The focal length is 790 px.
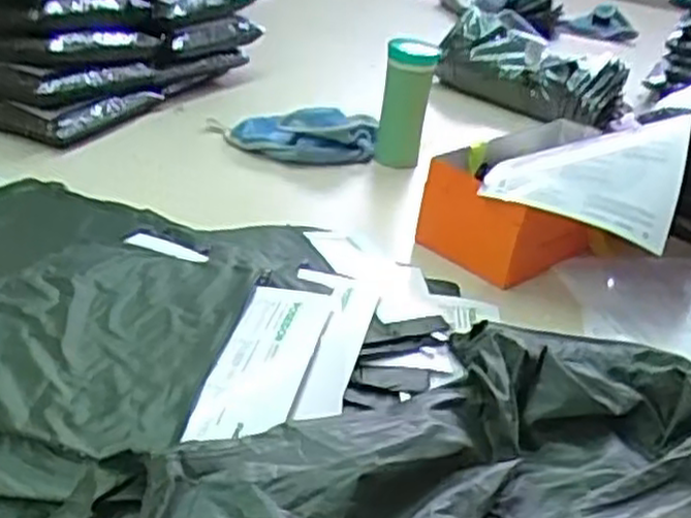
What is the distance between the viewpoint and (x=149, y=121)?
1.20 meters

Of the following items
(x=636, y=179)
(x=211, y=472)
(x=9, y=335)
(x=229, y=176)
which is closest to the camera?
(x=211, y=472)

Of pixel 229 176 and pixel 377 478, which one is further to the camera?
pixel 229 176

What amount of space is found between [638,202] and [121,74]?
0.75 meters

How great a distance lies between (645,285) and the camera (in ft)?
3.50

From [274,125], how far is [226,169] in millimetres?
103

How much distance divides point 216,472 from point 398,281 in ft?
1.49

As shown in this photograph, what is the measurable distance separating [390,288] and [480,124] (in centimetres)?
75.0

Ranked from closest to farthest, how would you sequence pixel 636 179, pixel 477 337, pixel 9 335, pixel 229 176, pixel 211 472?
pixel 211 472
pixel 9 335
pixel 477 337
pixel 636 179
pixel 229 176

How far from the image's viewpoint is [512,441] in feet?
2.16

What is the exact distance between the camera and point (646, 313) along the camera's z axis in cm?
101.7

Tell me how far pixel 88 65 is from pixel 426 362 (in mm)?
676

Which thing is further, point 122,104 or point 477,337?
point 122,104

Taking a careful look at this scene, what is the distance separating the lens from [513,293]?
0.98 metres

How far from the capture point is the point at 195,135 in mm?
1207

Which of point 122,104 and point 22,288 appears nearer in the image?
point 22,288

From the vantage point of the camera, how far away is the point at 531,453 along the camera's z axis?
0.70m

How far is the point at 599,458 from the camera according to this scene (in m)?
0.69

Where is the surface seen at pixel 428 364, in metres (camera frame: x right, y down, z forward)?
(0.081, 0.104, 0.776)

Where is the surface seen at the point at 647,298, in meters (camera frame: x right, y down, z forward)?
(0.395, 0.052, 1.050)

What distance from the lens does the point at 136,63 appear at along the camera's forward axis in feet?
3.85

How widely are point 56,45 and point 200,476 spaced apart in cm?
74.2

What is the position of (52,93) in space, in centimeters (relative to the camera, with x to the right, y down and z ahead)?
(-40.3, -22.8, 106.7)
